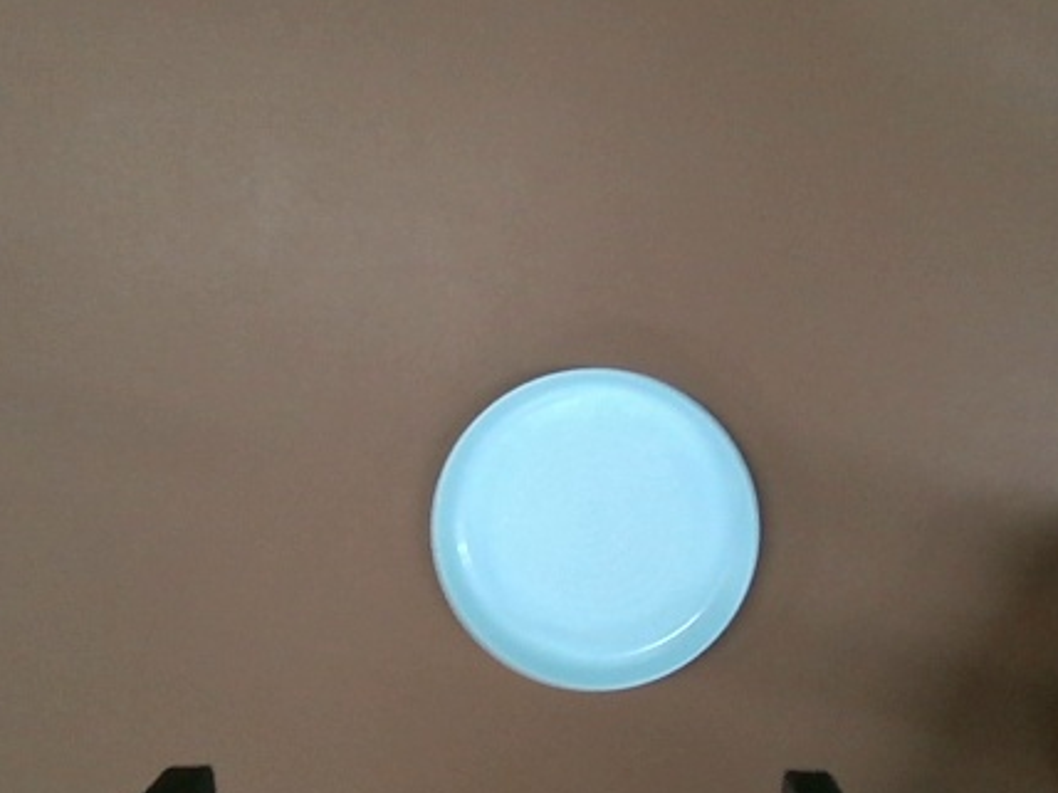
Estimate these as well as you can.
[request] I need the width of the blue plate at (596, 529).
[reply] Something like 190 mm.
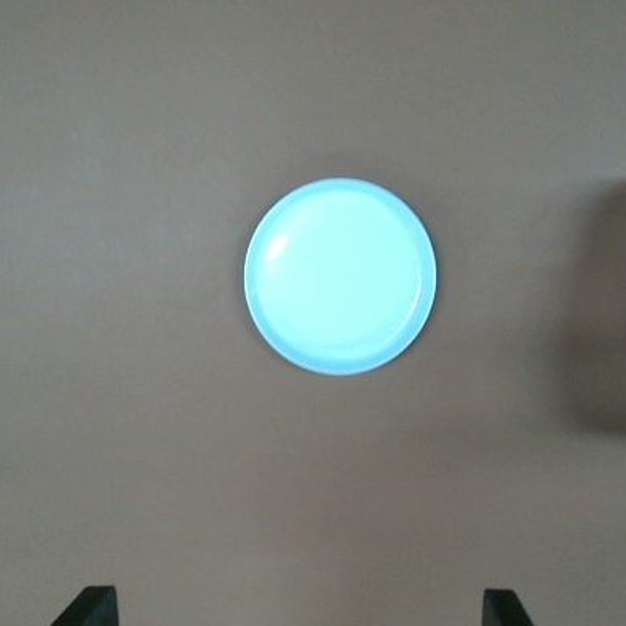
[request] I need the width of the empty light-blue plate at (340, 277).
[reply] Something like 187 mm.
